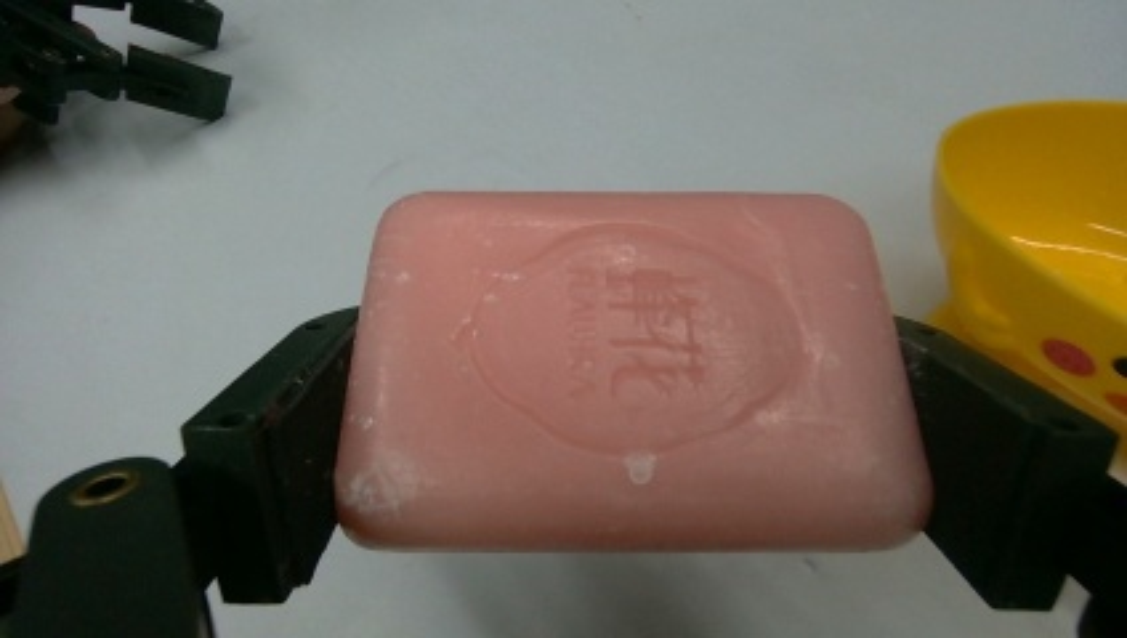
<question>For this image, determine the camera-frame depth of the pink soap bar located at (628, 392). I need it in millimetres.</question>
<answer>Close to 74 millimetres.</answer>
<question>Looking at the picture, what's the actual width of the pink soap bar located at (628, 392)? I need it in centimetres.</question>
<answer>Around 5.0 centimetres across.</answer>
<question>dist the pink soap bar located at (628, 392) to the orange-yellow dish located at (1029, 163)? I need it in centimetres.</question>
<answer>Around 14.2 centimetres, point to point.</answer>
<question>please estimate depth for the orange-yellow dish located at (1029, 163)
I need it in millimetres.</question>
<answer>Somewhere near 147 millimetres.</answer>
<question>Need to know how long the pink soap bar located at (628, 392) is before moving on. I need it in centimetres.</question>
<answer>I'd put the pink soap bar located at (628, 392) at 7.5 centimetres.</answer>
